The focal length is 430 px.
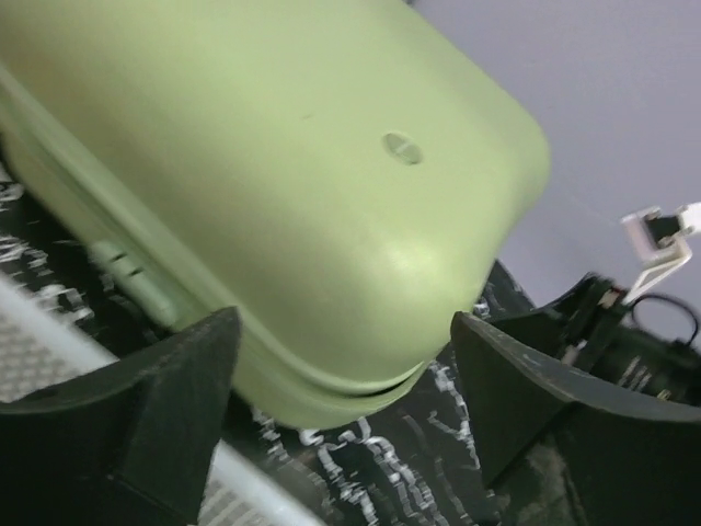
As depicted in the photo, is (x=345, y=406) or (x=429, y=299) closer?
(x=429, y=299)

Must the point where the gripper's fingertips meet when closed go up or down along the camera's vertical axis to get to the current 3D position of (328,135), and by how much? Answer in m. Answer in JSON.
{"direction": "up", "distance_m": 0.099}

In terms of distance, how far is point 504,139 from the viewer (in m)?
0.360

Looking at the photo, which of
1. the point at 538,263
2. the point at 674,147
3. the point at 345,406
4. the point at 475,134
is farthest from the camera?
the point at 538,263

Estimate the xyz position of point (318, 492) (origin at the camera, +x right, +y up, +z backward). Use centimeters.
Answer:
(-2.9, -19.1, -35.9)

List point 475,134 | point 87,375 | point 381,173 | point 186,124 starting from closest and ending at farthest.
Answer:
point 87,375, point 186,124, point 381,173, point 475,134

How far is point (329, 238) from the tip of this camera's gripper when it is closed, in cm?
9.3

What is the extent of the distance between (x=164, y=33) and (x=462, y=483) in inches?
17.99

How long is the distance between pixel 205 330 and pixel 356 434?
0.322 metres

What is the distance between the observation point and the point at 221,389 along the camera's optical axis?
0.134 m

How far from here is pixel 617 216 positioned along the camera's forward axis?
612 millimetres

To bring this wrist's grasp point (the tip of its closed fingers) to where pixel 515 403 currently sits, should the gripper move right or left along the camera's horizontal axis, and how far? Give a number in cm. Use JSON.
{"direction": "right", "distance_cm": 3.9}

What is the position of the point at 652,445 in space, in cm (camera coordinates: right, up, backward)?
(3.9, -2.3, -5.5)

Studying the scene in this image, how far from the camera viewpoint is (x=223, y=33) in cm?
26.2

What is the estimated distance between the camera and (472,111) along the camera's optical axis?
0.361 metres

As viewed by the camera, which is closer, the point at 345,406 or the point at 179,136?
the point at 179,136

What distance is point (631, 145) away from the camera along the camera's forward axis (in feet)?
1.893

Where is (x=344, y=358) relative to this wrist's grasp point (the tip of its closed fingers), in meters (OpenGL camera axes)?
(-0.003, -0.037, -0.111)

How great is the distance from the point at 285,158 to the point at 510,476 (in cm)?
19.3

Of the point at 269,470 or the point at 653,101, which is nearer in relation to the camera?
the point at 269,470

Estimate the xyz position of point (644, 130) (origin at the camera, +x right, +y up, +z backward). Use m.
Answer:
(0.390, 0.181, -0.563)

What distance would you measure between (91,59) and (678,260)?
0.381 metres

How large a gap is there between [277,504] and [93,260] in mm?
269

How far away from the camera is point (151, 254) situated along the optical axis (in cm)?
28.3

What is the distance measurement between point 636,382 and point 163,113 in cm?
32.7

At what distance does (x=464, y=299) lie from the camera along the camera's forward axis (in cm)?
27.8

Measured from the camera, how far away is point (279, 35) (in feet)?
0.948
